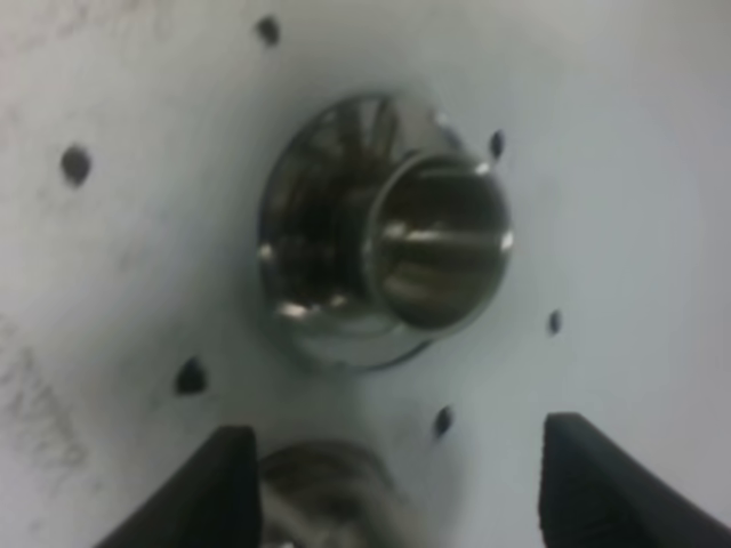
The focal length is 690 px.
**What is the distance between the spot at column 214, row 370 and the point at column 326, row 486, measured point to point? In mm, please. Leave out the unit.**
56

**In this picture, how far from the camera is the point at column 326, row 486? In mm, please. Leave out the unit.**
232

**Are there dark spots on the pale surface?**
Yes, there are several.

**Tell me the distance from the viewpoint to the spot at column 259, row 369. In mm, please. Leave out the unit.**
221

**Could you work out the distance between the spot at column 259, row 369 and the spot at column 296, row 246? In mm, please. Leave out the unit.**
41

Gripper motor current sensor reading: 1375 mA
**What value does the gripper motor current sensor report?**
1375 mA

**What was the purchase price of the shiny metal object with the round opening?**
The photo cannot show that.

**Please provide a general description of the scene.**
A shiny metal piece with a short, open cylinder rising from a wide round flange rests against a pale surface marked with dark spots. Another reflective metal object is partly visible at the bottom edge, between two dark, blurred shapes that appear to be gripper fingers. The image is somewhat blurry overall.

